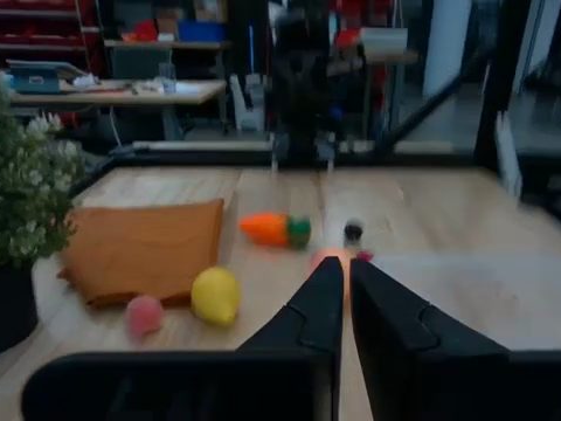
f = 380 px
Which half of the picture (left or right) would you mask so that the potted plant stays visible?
right
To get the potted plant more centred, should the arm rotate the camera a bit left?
yes
